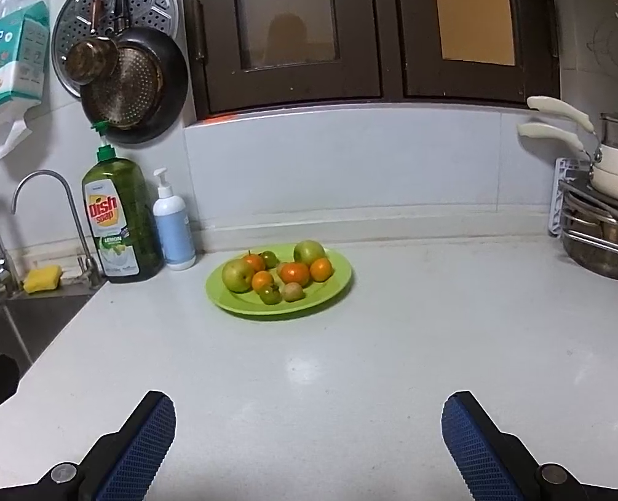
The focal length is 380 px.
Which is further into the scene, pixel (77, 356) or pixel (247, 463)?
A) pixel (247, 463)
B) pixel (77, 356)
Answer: B)
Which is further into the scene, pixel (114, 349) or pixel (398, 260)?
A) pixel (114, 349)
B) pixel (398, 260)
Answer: B)
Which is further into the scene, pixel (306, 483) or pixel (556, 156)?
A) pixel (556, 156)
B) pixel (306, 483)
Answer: A)
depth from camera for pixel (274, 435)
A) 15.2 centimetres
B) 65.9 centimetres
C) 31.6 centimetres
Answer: C)
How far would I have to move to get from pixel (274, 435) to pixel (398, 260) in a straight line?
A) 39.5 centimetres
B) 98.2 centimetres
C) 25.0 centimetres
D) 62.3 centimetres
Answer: A)
